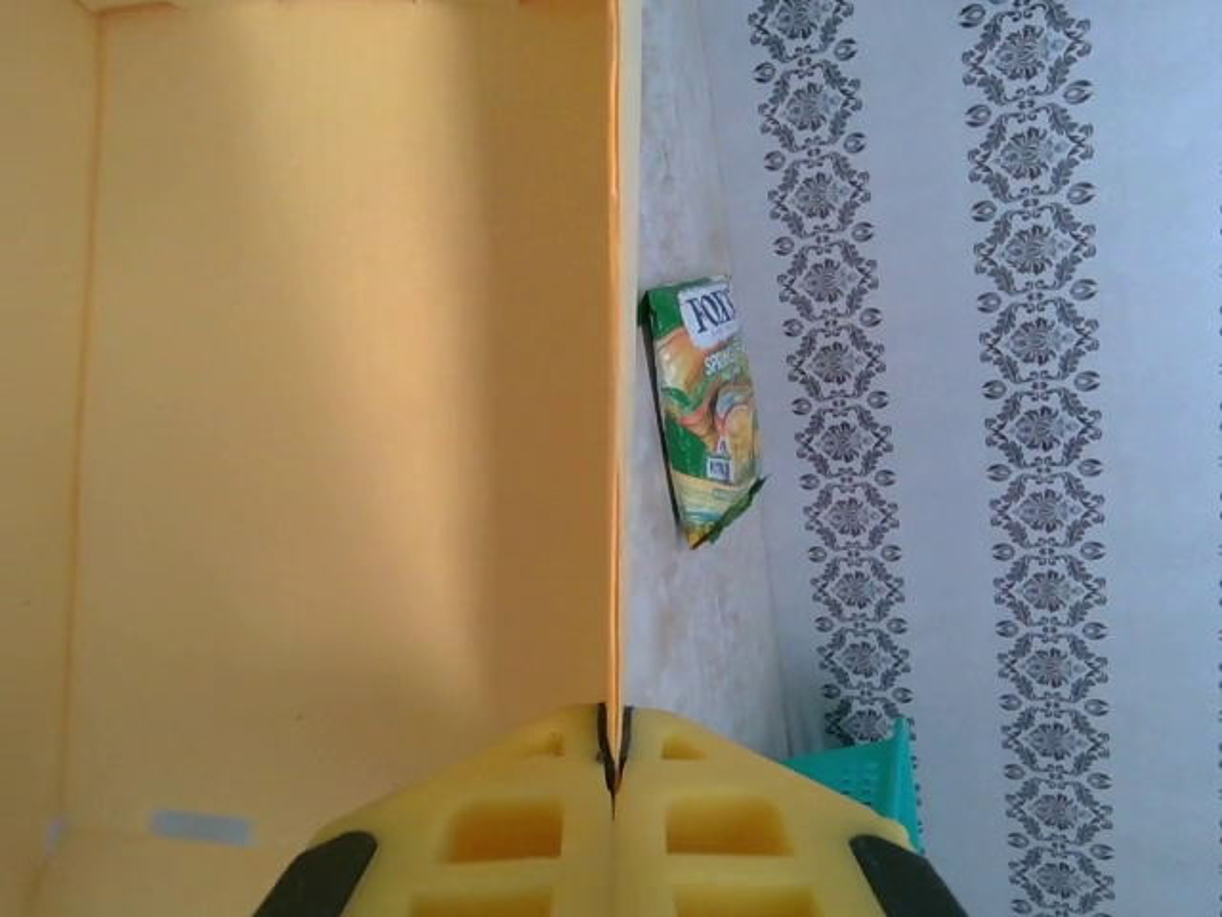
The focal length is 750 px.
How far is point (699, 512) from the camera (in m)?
0.416
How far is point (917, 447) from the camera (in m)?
0.545
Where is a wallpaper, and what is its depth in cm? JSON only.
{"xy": [974, 190], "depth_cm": 49.0}
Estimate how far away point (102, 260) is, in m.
0.134
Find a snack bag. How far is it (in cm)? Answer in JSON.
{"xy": [701, 373], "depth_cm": 41.2}
